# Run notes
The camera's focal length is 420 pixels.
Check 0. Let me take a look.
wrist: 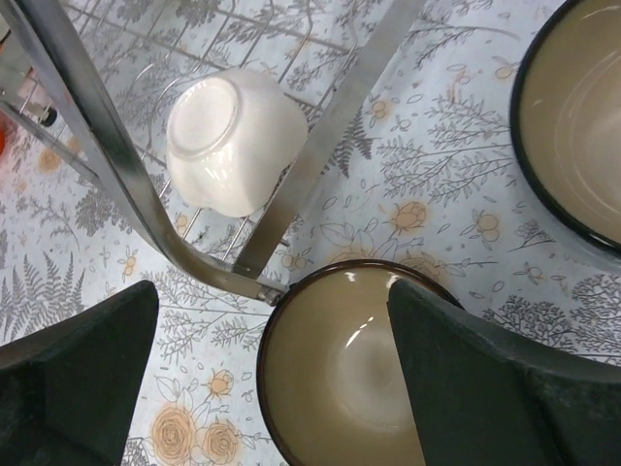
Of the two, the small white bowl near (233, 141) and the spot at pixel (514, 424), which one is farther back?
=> The small white bowl near (233, 141)
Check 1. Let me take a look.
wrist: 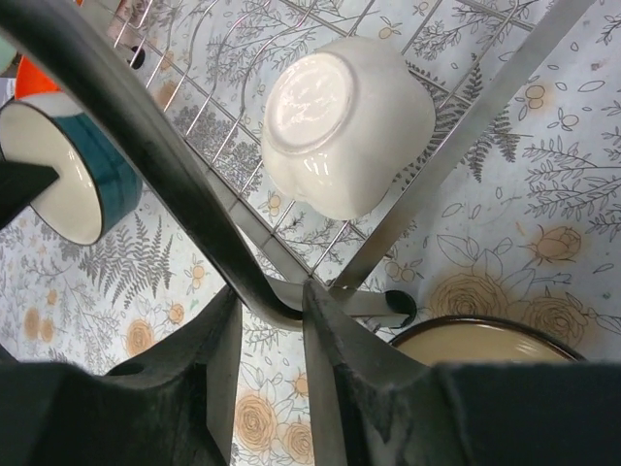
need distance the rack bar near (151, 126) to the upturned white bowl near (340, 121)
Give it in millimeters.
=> 135 mm
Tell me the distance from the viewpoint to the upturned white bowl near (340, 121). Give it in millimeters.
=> 195 mm
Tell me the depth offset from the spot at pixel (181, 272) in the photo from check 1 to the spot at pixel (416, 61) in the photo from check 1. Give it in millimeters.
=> -86 mm
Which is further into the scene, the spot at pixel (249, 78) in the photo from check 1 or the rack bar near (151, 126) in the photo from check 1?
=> The spot at pixel (249, 78) in the photo from check 1
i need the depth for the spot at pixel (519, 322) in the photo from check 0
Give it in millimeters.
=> 235 mm
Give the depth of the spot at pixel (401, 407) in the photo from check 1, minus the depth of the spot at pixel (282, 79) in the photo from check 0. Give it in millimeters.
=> -294 mm
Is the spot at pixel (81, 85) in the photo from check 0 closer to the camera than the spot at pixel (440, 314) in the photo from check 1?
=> Yep
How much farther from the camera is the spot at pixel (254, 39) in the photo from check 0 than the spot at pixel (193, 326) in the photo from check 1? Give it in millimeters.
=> 266 mm
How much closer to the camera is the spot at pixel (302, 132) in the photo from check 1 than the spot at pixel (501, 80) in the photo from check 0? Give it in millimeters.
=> 65 mm
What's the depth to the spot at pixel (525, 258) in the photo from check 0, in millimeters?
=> 241 mm
